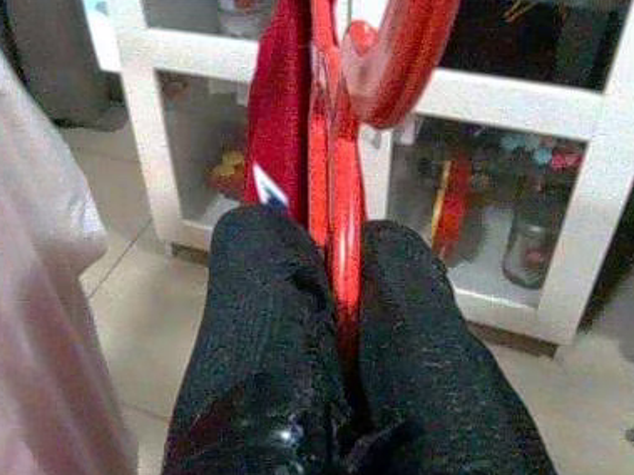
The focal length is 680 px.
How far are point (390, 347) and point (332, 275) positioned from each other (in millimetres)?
15

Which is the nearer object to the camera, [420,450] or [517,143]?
[420,450]

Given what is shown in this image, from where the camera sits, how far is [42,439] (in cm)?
35.1

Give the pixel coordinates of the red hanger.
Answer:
(333, 206)

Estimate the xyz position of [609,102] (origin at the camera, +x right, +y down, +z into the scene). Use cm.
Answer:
(31.8, -14.8, 75.6)

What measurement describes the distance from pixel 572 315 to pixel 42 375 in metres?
0.810

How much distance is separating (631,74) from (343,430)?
0.760 metres

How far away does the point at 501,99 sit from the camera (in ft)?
2.642

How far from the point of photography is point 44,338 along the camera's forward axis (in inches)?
14.82

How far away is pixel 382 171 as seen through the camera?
0.927 metres

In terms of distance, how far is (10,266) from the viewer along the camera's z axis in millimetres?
343

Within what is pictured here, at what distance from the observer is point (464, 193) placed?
1.013 m

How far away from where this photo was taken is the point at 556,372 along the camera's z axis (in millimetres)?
1077

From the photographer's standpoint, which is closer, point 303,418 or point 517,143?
point 303,418

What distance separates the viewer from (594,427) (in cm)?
101.5

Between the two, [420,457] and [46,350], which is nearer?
[420,457]

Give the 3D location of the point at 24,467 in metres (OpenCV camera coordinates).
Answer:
(-0.138, 0.108, 0.319)
